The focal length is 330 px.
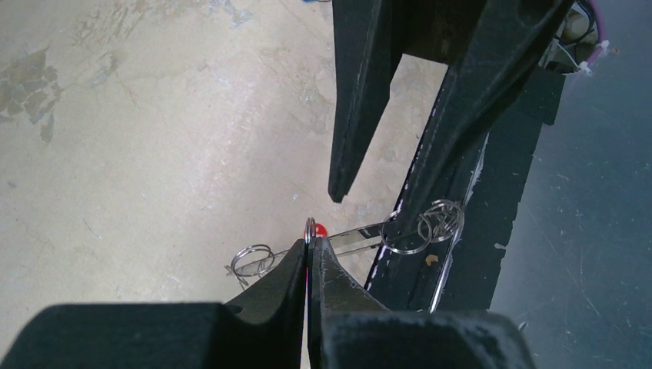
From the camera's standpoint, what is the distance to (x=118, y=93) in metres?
0.363

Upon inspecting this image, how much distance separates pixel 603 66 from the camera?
370mm

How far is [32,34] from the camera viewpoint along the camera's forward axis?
1.251ft

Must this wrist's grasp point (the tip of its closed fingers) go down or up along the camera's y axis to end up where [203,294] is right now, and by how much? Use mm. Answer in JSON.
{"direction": "down", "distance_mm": 77}

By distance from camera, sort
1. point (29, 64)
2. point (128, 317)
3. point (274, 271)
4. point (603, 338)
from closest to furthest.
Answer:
1. point (128, 317)
2. point (274, 271)
3. point (603, 338)
4. point (29, 64)

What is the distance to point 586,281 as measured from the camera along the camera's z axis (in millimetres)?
311

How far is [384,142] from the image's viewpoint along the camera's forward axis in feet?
1.153

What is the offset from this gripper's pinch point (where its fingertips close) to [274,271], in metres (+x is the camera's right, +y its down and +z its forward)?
(-0.010, 0.002, -0.045)

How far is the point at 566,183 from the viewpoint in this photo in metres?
0.335

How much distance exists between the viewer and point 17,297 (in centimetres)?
30.9

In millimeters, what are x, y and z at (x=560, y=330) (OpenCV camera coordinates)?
(211, 132, 301)

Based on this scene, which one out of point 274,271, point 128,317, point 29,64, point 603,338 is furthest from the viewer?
point 29,64

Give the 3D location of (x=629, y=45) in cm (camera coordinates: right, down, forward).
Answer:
(34.3, -16.1, 37.7)

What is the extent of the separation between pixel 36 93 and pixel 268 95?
0.257m

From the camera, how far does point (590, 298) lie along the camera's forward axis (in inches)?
12.11

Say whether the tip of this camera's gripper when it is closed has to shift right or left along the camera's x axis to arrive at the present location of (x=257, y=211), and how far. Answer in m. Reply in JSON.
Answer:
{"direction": "left", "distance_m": 0.066}

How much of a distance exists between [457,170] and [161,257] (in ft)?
1.011

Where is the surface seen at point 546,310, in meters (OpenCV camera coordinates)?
(0.201, 0.115, 0.305)

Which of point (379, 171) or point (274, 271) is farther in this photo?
point (379, 171)

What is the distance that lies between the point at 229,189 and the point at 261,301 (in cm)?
27.2

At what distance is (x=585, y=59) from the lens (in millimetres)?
370

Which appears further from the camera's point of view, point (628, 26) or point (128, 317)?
point (628, 26)

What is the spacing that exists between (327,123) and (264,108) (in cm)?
7.0

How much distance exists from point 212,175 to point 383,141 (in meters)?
0.181

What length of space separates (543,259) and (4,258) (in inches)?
20.48

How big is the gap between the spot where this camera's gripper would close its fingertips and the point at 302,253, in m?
0.024

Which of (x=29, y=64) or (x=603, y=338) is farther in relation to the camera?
(x=29, y=64)
